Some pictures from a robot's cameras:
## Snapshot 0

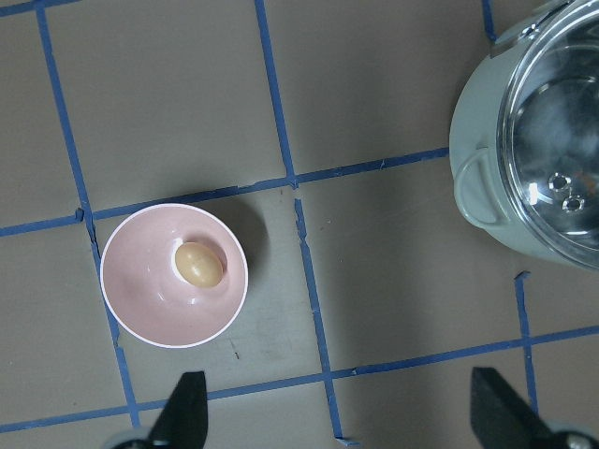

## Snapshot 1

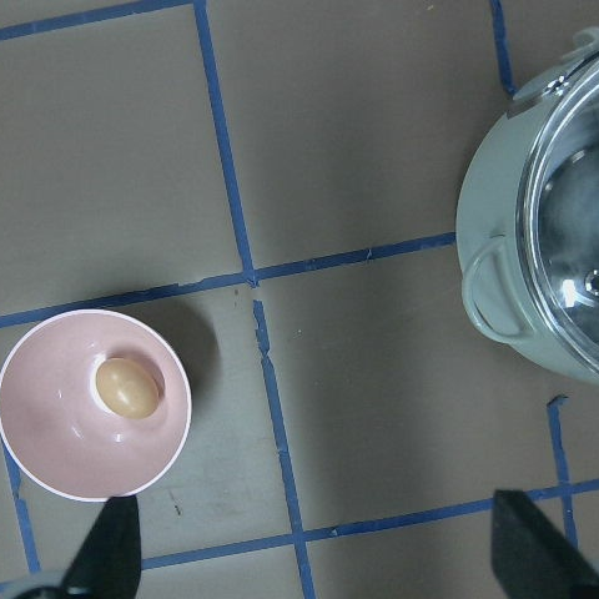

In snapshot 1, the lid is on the right.
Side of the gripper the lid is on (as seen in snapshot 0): right
